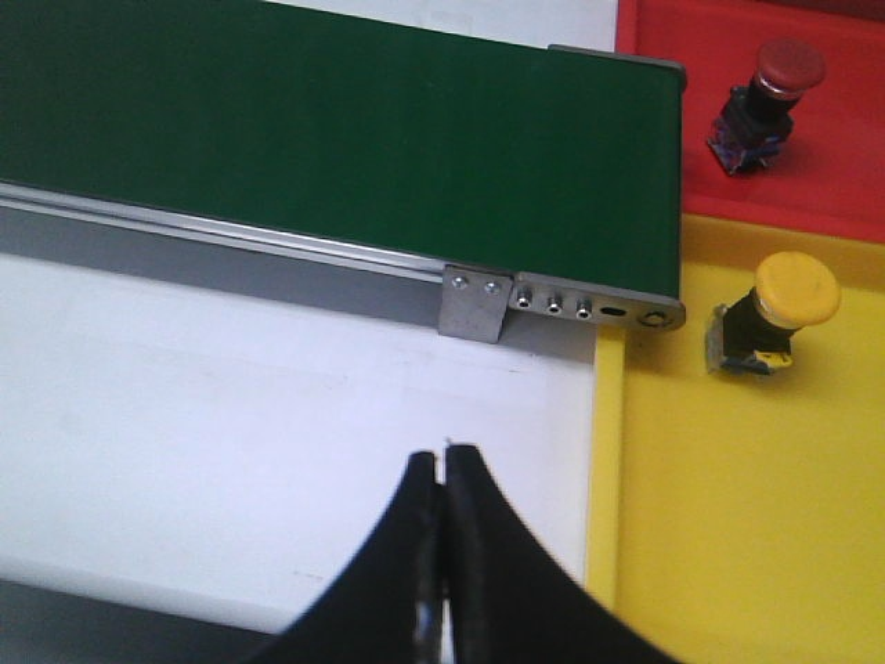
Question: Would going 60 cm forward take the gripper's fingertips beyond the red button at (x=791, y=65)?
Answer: yes

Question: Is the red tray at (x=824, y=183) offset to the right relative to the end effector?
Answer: yes

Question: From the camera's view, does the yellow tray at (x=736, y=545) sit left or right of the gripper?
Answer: right

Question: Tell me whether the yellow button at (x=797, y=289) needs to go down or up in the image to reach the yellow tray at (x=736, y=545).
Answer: down

